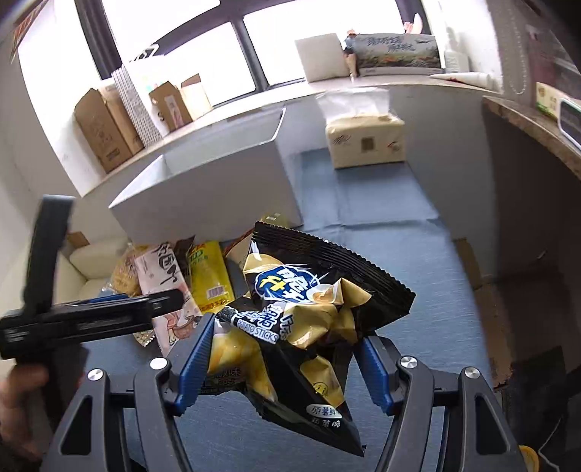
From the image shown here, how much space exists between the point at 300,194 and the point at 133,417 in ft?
1.22

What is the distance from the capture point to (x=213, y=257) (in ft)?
0.92

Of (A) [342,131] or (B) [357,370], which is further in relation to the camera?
(A) [342,131]

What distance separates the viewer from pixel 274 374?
82mm

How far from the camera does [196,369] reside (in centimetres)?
7.2

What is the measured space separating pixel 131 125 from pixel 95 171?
0.28 metres

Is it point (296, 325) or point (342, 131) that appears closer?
point (296, 325)

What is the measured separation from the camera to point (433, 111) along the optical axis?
39.1 cm

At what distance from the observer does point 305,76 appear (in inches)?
27.43

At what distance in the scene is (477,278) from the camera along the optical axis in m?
0.53

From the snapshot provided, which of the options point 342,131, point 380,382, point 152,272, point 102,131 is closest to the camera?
point 380,382

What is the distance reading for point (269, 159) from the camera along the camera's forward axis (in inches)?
9.68

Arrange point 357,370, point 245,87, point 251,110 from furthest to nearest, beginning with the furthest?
point 245,87 > point 251,110 > point 357,370

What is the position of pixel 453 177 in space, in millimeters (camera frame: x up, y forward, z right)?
(158, 481, 418)

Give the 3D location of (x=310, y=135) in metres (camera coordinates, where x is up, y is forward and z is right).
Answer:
(0.227, 0.490, 0.045)

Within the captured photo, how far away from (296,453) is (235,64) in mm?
1212

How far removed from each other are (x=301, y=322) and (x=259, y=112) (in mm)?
494

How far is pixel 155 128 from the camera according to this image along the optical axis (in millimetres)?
748

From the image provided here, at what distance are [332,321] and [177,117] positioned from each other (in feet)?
3.21

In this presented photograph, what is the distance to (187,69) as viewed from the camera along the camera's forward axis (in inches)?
32.94

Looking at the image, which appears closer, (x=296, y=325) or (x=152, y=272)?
(x=296, y=325)

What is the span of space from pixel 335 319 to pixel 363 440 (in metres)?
0.11

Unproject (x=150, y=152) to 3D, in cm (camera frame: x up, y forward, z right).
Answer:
(25.2, 55.6, -39.7)
